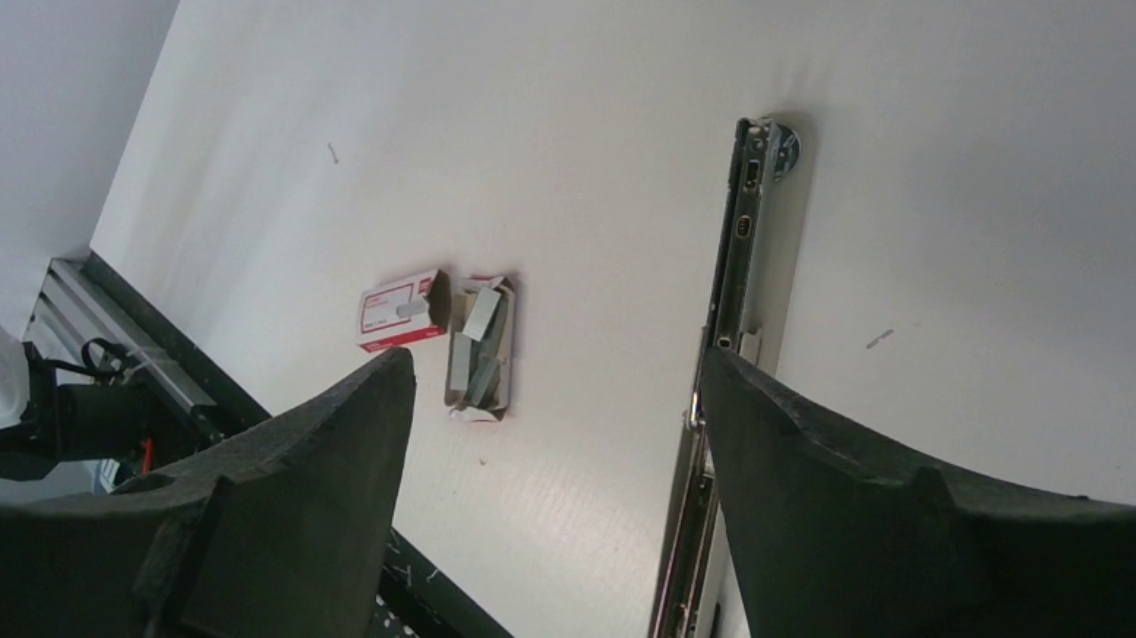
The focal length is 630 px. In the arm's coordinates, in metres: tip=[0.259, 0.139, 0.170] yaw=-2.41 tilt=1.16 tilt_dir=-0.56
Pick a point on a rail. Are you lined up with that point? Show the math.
Rail: at (738, 316)
Going straight down, the gripper lands at: (758, 381)
Gap right in the picture ≈ 0.001 m
Gap up in the picture ≈ 0.026 m
Picture right, in the arm's axes = (cos(yaw), sin(yaw)) = (cos(-2.41), sin(-2.41)) = (-0.744, -0.668)
Picture up, in the arm's axes = (-sin(yaw), cos(yaw)) = (0.668, -0.744)
Move = gap right × picture right + gap up × picture up = 0.001 × (-0.744, -0.668) + 0.026 × (0.668, -0.744) = (0.017, -0.020) m
New position = tip + move = (0.259, 0.139) + (0.017, -0.020) = (0.276, 0.119) m
Length of the move = √(0.017² + (-0.020)²) = 0.026 m
Lined up (within 0.02 m)? 0.026 ≥ 0.02, so no
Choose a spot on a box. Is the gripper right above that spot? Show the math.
Box: at (401, 309)
Going straight down, the gripper lands at: (758, 381)
Gap right in the picture ≈ -0.212 m
Gap up in the picture ≈ 0.049 m
Picture right, in the arm's axes = (cos(yaw), sin(yaw)) = (cos(-2.41), sin(-2.41)) = (-0.744, -0.668)
Picture up, in the arm's axes = (-sin(yaw), cos(yaw)) = (0.668, -0.744)
Move = gap right × picture right + gap up × picture up = -0.212 × (-0.744, -0.668) + 0.049 × (0.668, -0.744) = (0.190, 0.105) m
New position = tip + move = (0.259, 0.139) + (0.190, 0.105) = (0.449, 0.244) m
Length of the move = √(0.190² + 0.105²) = 0.217 m
Lined up (within 0.02 m)? 0.217 ≥ 0.02, so no
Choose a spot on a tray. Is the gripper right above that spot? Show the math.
Tray: at (479, 353)
Going straight down, the gripper lands at: (758, 381)
Gap right in the picture ≈ -0.158 m
Gap up in the picture ≈ 0.020 m
Picture right, in the arm's axes = (cos(yaw), sin(yaw)) = (cos(-2.41), sin(-2.41)) = (-0.744, -0.668)
Picture up, in the arm's axes = (-sin(yaw), cos(yaw)) = (0.668, -0.744)
Move = gap right × picture right + gap up × picture up = -0.158 × (-0.744, -0.668) + 0.020 × (0.668, -0.744) = (0.131, 0.091) m
New position = tip + move = (0.259, 0.139) + (0.131, 0.091) = (0.390, 0.230) m
Length of the move = √(0.131² + 0.091²) = 0.160 m
Lined up (within 0.02 m)? 0.160 ≥ 0.02, so no
